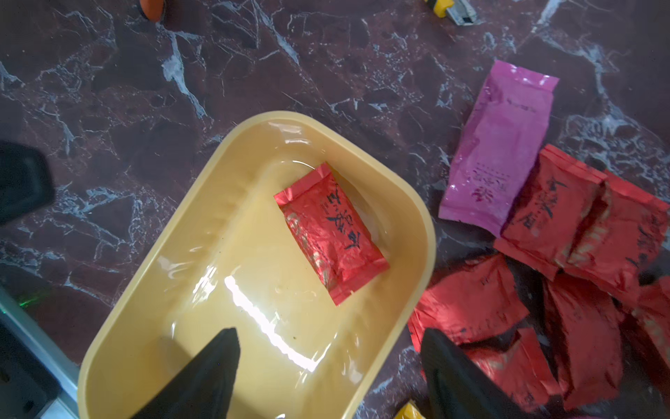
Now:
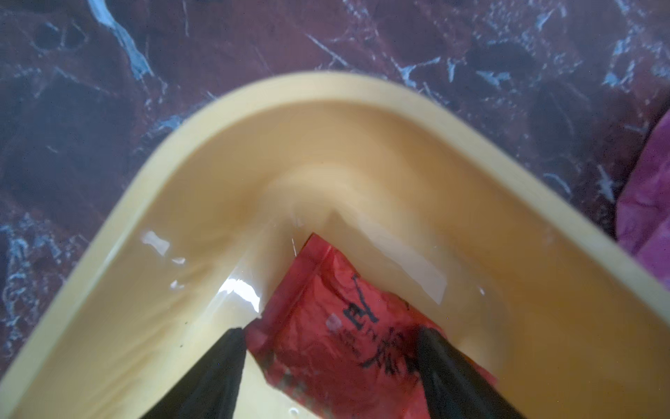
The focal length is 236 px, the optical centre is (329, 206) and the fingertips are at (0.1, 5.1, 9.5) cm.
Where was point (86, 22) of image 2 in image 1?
[175, 93]
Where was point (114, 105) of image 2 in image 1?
[188, 131]
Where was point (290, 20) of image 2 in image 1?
[273, 85]
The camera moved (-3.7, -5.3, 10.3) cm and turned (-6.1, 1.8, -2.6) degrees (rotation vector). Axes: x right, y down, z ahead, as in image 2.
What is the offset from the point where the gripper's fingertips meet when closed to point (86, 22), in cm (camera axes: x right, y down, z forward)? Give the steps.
Match in image 1: (175, 93)
Lens distortion: small
Without the rotation = (175, 93) rotated by (6.1, -1.8, 2.6) degrees = (160, 49)
Parallax in x = 160 - 86 = 74 px
Pixels from centre = 160 - 329 = -169 px
Depth = (focal length * move right - pixels from centre * move ahead) / parallax = (236 * (-3.7) - (-169) * 10.3) / 74 = (-873.2 - (-1740.7)) / 74 = 867.5 / 74 = 11.7 cm
Right of the camera: about -12.1 cm
Down from the camera: about -8.5 cm
From the fingertips = (right, down, depth) - fingertips = (-12.1, -8.5, 11.7) - (0.1, 5.1, 9.5) = (-12.2, -13.6, 2.2) cm
Between the fingers? no
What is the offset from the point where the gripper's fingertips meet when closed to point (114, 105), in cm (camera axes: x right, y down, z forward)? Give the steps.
Match in image 1: (188, 131)
Lens distortion: small
Without the rotation = (188, 131) rotated by (6.1, -1.8, 2.6) degrees = (176, 93)
Parallax in x = 176 - 114 = 62 px
Pixels from centre = 176 - 329 = -153 px
Depth = (focal length * move right - pixels from centre * move ahead) / parallax = (236 * (-3.7) - (-153) * 10.3) / 62 = (-873.2 - (-1575.9)) / 62 = 702.7 / 62 = 11.3 cm
Right of the camera: about -10.3 cm
Down from the camera: about -4.6 cm
From the fingertips = (right, down, depth) - fingertips = (-10.3, -4.6, 11.3) - (0.1, 5.1, 9.5) = (-10.4, -9.7, 1.8) cm
Between the fingers? no
